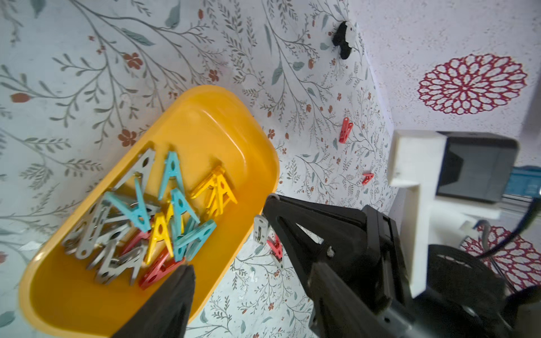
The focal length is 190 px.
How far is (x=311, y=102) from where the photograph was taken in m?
0.38

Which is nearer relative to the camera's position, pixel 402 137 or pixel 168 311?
pixel 168 311

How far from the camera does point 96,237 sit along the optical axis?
18.8 centimetres

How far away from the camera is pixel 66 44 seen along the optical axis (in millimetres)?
166

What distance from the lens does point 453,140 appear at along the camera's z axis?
0.299ft

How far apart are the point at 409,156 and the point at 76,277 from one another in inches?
11.52

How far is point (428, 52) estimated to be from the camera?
423 millimetres

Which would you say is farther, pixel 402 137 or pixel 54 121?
pixel 54 121

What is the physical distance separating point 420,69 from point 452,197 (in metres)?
0.53

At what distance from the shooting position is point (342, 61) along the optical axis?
0.42 metres

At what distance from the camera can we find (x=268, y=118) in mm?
317

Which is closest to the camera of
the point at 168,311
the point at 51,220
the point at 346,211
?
the point at 168,311

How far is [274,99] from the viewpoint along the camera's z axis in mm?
319

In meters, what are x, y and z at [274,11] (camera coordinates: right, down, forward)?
(0.027, -0.225, 0.291)

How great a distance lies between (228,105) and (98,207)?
16.5 centimetres

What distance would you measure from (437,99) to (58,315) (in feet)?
2.54

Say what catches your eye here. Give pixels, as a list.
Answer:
- grey clothespin (260, 231)

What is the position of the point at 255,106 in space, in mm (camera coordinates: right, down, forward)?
(-2, -91, 299)
